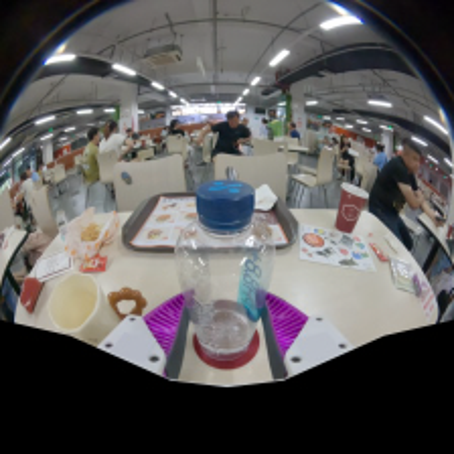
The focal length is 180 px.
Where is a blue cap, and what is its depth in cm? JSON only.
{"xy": [223, 201], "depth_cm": 7.7}
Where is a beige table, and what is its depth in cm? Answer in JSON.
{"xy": [335, 294], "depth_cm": 25.9}
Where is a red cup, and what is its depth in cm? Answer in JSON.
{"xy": [351, 205], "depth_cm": 38.1}
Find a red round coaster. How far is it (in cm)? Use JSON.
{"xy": [225, 361], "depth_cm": 17.5}
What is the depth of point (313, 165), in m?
4.483
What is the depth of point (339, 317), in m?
0.218
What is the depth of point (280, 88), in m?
4.872
